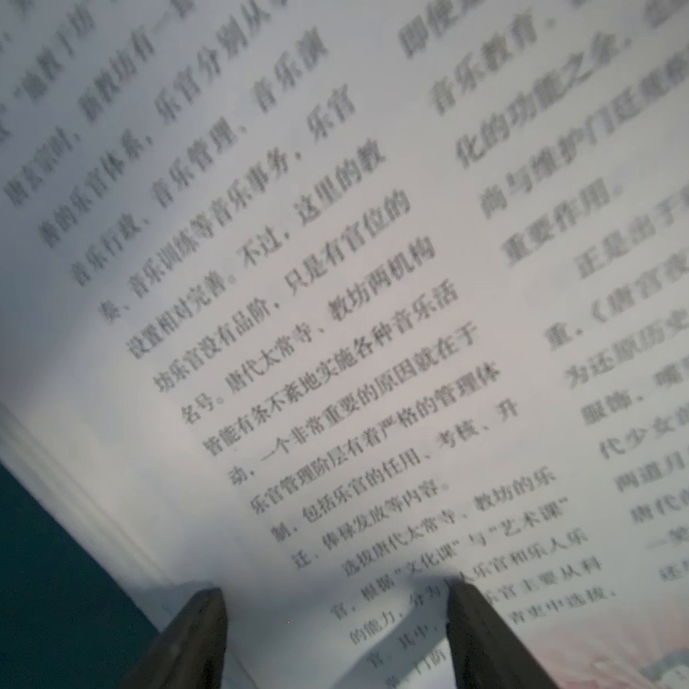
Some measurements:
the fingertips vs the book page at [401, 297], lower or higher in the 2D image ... lower
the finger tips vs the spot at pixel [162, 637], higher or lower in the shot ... higher
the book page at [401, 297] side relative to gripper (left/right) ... right
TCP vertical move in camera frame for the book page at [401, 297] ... up
